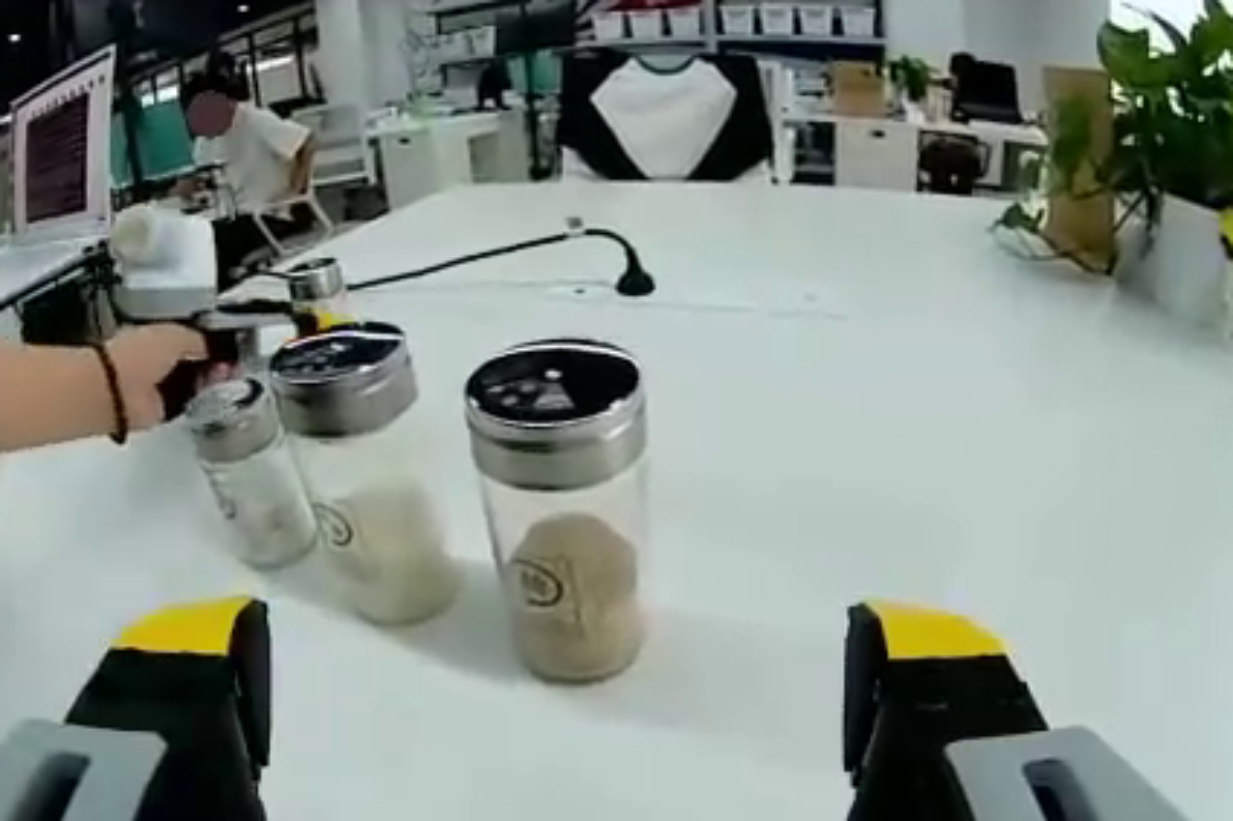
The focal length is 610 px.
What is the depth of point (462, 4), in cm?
507.9
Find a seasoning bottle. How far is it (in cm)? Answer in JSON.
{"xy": [230, 422], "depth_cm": 24.0}
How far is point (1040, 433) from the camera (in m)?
0.294
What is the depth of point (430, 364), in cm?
47.5
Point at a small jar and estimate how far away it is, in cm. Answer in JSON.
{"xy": [552, 407], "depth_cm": 16.4}
